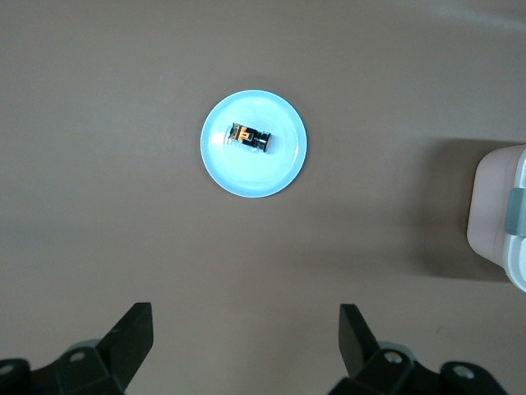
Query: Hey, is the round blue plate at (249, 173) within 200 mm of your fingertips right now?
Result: no
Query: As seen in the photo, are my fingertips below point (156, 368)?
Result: no
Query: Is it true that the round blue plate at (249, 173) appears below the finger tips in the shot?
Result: no
